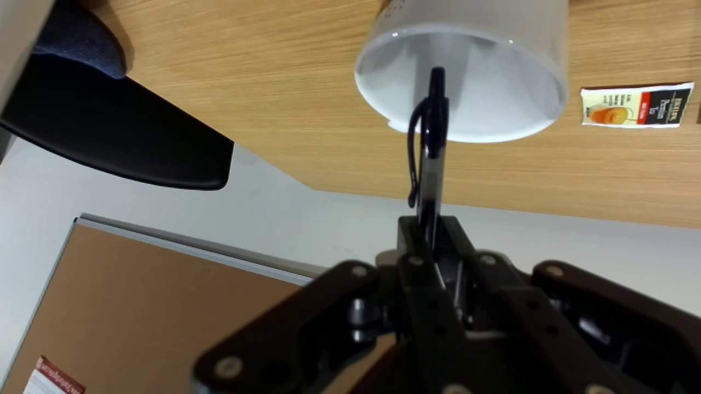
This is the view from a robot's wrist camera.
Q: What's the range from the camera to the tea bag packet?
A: Depth: 29.6cm.
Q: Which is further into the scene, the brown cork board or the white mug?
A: I'd go with the brown cork board.
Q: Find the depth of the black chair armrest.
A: About 75.4cm.
